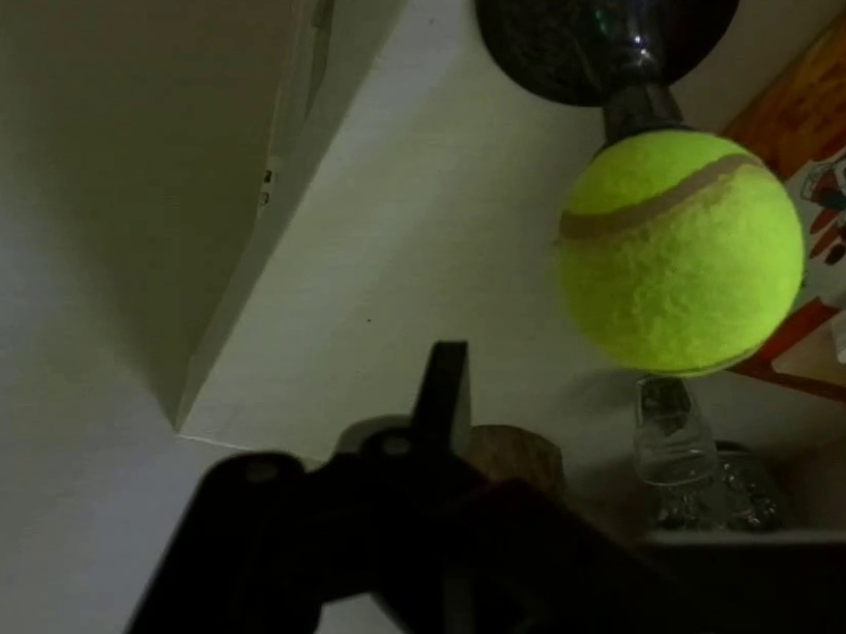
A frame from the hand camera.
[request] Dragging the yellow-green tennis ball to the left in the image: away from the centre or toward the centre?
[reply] Toward the centre.
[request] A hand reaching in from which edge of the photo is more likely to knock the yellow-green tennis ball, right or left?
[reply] Right.
